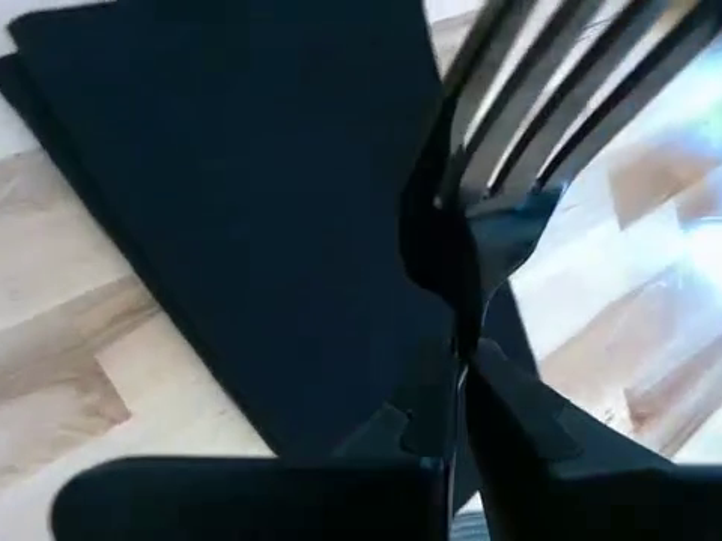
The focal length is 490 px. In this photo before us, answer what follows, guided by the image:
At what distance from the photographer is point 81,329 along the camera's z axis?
16.0cm

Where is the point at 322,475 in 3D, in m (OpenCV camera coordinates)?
(-0.003, 0.014, 0.034)

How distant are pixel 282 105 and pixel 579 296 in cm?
18.5

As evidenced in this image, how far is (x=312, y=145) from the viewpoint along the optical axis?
0.176 m

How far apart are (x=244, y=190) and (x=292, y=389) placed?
75mm

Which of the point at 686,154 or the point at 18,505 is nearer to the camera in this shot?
the point at 18,505

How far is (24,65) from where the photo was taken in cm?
14.0

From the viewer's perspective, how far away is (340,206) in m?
0.184

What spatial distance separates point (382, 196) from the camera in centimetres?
19.1

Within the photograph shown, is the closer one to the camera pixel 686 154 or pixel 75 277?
pixel 75 277

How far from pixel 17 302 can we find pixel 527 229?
0.148 metres

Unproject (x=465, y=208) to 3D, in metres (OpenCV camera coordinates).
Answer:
(0.020, -0.012, 0.090)

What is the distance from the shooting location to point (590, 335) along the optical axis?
266 mm

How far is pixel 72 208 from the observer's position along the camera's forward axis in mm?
155

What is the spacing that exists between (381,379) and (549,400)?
0.439ft

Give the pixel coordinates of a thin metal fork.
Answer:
[516, 122]

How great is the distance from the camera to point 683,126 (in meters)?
0.273

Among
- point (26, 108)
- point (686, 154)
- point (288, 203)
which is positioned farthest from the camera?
point (686, 154)
